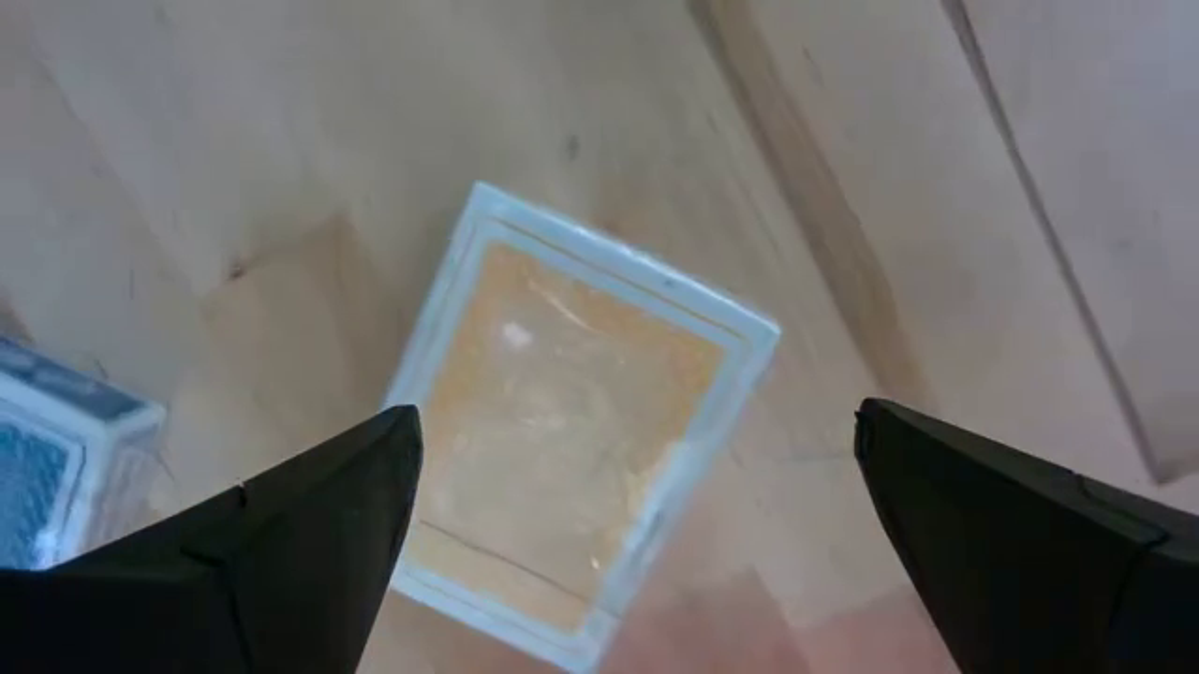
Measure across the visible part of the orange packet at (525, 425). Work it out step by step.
Real span ≈ 8.1 cm
Endpoints: (399, 366), (686, 500)
Apparent span = √((686 - 399)² + (500 - 366)²) = 317 px
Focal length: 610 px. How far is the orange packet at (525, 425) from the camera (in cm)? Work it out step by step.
Distance = focal length × real span / apparent span = 610 × 8.1 / 317 = 15.6 cm
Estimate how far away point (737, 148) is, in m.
0.14
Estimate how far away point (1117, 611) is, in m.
0.06
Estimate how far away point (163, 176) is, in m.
0.15
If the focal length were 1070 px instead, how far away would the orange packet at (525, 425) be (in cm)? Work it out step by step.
Distance = focal length × real span / apparent span = 1070 × 8.1 / 317 = 27.3 cm
